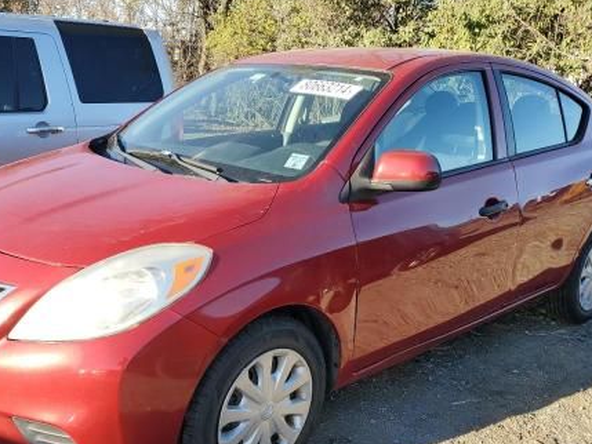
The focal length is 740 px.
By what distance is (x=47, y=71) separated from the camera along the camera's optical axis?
17.5ft

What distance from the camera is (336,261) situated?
288 centimetres

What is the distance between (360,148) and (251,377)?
1.06 m

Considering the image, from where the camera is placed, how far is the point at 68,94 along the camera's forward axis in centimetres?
540

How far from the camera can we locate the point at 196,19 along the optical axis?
16026mm

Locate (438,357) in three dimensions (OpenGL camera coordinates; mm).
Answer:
(803, -769, -4191)

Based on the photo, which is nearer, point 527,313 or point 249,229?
point 249,229

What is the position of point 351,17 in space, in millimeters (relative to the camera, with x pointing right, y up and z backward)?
(882, 3286, -12131)

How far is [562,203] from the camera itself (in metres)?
4.21

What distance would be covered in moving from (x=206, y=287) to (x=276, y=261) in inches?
12.5

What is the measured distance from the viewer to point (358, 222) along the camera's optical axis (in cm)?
300

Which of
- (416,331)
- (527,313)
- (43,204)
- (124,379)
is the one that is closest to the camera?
(124,379)

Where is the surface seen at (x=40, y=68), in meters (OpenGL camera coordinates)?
(-1.82, 1.10, -5.30)

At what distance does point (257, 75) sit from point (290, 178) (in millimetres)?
1079

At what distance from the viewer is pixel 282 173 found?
3068 millimetres

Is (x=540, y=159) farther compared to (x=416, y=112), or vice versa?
(x=540, y=159)

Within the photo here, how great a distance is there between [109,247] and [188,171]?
76 centimetres

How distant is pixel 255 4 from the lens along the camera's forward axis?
13398 millimetres

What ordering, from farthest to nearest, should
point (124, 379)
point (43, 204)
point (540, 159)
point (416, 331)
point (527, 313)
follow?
point (527, 313) → point (540, 159) → point (416, 331) → point (43, 204) → point (124, 379)

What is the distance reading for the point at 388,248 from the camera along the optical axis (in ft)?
10.2

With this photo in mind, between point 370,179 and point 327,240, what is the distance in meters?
0.35

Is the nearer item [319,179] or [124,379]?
[124,379]

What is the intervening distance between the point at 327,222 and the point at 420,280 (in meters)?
0.65
